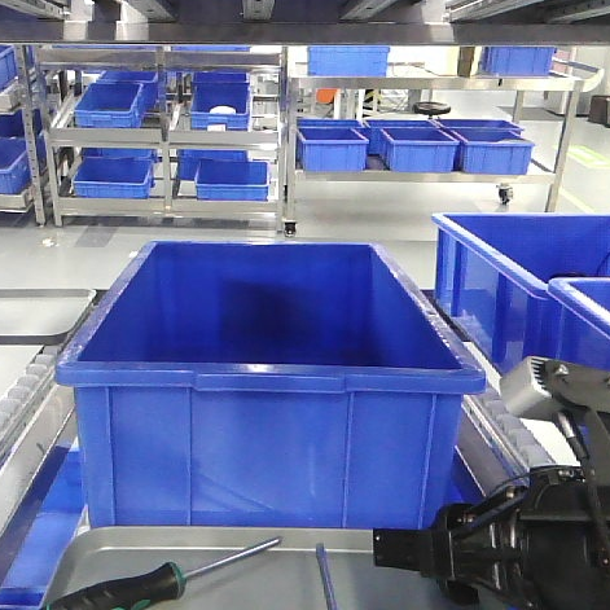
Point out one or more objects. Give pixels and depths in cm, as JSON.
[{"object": "large blue bin", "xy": [220, 384], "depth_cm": 51.0}]
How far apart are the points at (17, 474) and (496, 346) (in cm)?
66.1
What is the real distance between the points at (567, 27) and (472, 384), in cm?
75.8
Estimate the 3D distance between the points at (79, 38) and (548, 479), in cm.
95.5
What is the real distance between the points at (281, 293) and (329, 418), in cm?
44.8
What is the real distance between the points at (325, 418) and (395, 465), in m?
0.077
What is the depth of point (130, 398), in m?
0.536
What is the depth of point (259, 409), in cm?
54.0
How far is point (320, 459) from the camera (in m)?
0.553
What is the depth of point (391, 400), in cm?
53.4
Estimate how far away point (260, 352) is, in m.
0.986
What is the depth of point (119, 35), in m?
1.011
